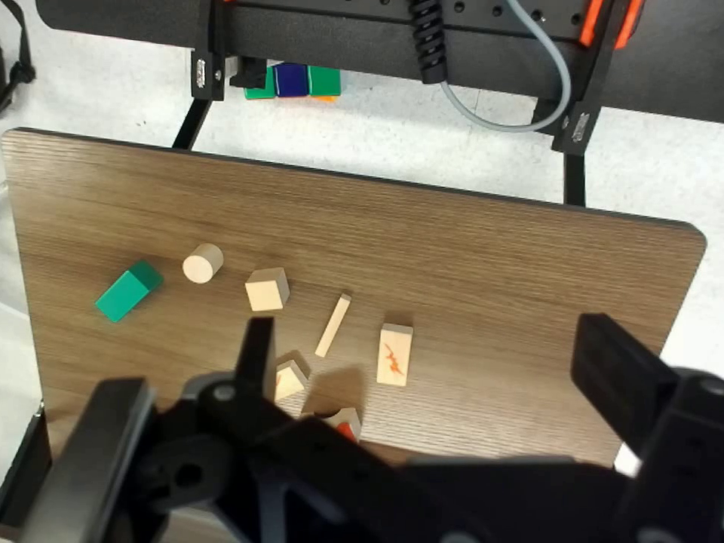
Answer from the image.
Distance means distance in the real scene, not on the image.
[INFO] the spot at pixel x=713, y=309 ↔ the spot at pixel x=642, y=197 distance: 282 mm
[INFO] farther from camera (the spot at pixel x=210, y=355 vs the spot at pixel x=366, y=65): the spot at pixel x=210, y=355
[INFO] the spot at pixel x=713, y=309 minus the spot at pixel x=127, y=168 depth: 626 mm
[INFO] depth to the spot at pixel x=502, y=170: 1052 mm
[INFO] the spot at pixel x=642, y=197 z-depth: 1054 mm
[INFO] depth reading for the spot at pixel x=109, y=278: 557 mm
